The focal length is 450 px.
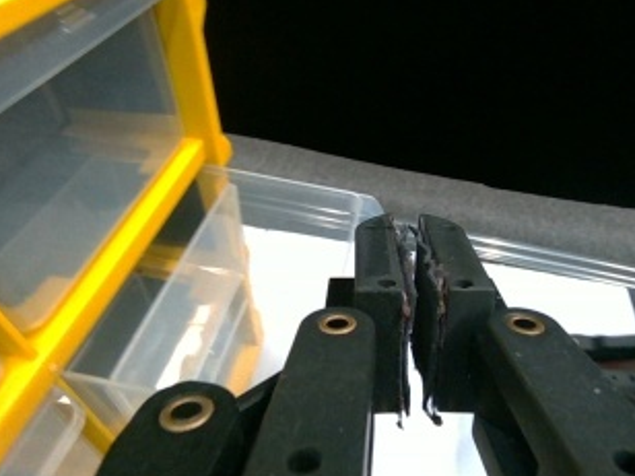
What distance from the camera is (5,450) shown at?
0.134 m

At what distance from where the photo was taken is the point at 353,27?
1063 mm

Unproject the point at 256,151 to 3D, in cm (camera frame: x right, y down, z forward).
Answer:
(-19.1, -27.8, 146.9)

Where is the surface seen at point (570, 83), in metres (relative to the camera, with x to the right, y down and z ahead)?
(0.614, -0.377, 1.027)

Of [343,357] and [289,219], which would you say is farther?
[289,219]

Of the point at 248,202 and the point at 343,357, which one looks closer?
the point at 343,357

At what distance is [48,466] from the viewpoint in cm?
14.5

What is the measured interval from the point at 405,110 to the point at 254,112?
0.436m

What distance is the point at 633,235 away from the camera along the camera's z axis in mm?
1261

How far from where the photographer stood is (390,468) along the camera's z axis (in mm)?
317

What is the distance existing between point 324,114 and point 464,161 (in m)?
0.429

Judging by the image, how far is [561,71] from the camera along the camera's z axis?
101.0 cm

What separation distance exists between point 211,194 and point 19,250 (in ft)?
0.377

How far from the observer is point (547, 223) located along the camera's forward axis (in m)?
1.290

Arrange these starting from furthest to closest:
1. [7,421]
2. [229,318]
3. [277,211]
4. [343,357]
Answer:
[229,318] > [277,211] > [7,421] > [343,357]

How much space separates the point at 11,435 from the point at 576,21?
3.786ft

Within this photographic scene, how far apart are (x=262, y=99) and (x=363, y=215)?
1146 mm

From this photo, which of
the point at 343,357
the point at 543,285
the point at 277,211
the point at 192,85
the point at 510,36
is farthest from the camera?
the point at 510,36

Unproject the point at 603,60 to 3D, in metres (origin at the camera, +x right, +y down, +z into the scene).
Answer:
(0.661, -0.411, 0.968)

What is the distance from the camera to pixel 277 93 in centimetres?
125.5

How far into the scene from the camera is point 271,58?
3.871ft

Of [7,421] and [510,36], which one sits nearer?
[7,421]

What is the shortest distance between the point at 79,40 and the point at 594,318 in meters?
0.445
